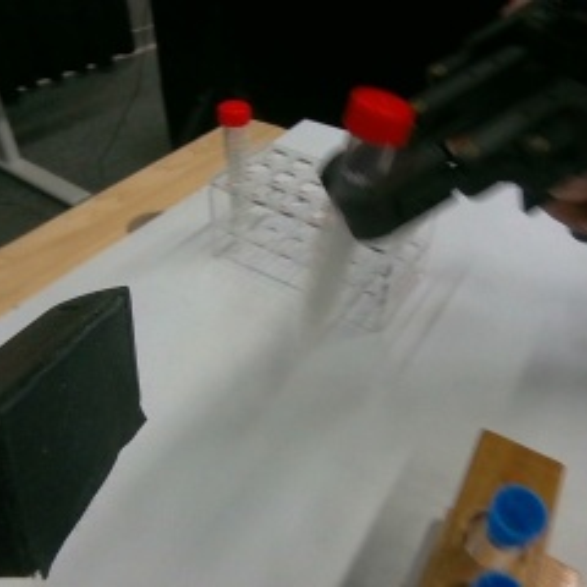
For a two-finger grasp, how wide is the blue cap at (514,512) in cm? Reply in plain English.

It measures about 1.8 centimeters.

Estimate the distance between the camera and the blue cap at (514,512). (Unit: cm) Reply in plain English.

The camera is 16.1 centimeters from the blue cap at (514,512).

